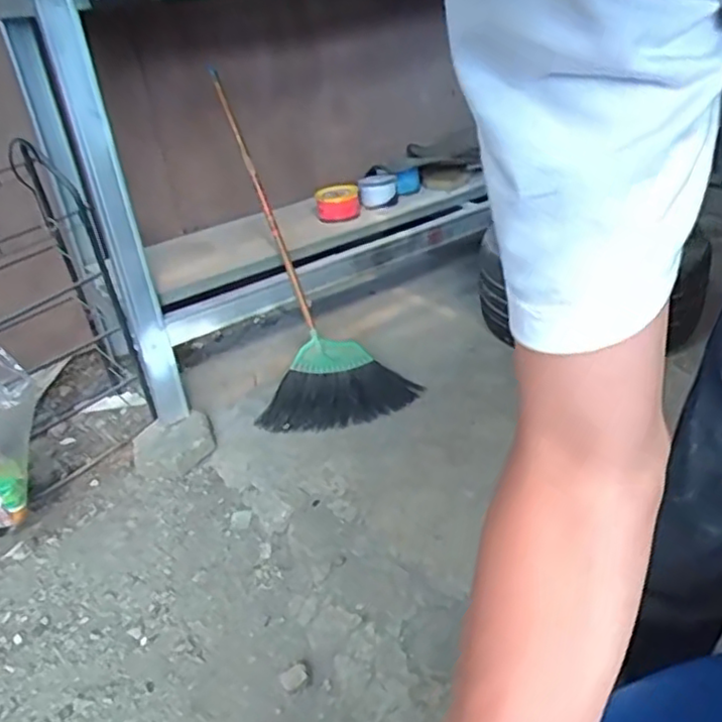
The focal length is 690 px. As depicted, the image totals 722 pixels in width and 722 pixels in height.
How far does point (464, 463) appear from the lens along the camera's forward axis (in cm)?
157.1

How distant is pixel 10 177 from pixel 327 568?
0.993 meters

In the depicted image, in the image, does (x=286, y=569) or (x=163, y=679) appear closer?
(x=163, y=679)

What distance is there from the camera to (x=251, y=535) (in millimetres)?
1480

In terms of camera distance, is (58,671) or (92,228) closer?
(58,671)

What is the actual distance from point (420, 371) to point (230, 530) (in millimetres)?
679

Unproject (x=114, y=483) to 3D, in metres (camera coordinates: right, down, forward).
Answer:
(-0.590, 0.293, 1.644)

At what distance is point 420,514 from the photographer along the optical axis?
1425mm

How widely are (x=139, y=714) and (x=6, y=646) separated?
0.336 meters

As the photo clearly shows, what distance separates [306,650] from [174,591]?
322 millimetres

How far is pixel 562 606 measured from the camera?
294 mm

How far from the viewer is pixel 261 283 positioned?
1.727 meters

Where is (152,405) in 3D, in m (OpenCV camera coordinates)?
(-0.519, 0.112, 1.713)

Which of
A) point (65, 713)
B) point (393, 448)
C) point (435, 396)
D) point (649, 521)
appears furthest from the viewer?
point (435, 396)

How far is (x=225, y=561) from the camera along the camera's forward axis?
1443 mm

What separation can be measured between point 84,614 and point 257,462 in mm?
479

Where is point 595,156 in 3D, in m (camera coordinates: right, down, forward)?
(0.077, -0.067, 0.226)

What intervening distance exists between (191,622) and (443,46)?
1908 mm

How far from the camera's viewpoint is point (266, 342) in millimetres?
2065

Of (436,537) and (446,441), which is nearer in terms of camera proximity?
(436,537)

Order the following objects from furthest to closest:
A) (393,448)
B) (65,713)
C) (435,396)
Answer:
(435,396), (393,448), (65,713)

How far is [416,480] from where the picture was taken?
4.999 feet

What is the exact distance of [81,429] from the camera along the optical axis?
176.1 cm
